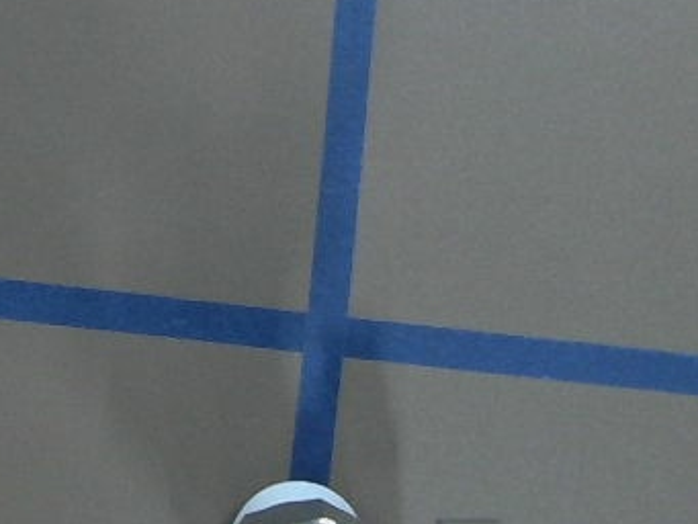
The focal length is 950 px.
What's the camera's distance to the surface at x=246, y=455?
23.8 centimeters from the camera.
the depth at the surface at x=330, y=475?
Estimated at 23.9 centimeters.
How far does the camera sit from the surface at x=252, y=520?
That's 21.8 centimeters.
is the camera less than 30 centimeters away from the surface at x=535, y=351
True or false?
true
